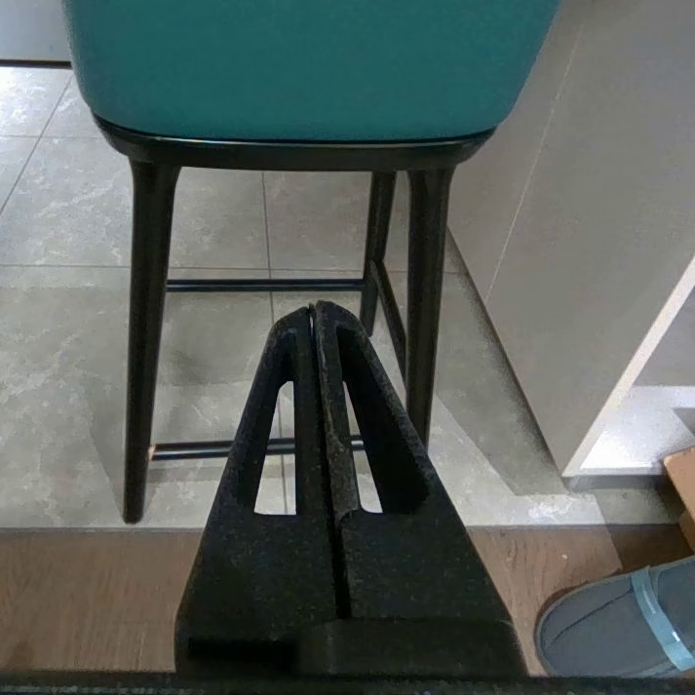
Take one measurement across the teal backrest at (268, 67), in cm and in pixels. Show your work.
True size ≈ 35.8 cm
Edges: (75, 67), (529, 67)
Size in the image = 529 - 75 = 454 px
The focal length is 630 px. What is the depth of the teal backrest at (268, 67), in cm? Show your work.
Distance = focal length * true size / size in the image = 630 * 35.8 / 454 = 49.7 cm
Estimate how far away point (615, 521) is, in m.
0.915
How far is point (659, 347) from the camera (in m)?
1.021
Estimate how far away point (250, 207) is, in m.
1.523
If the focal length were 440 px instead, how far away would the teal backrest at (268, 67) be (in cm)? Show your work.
Distance = focal length * true size / size in the image = 440 * 35.8 / 454 = 34.7 cm
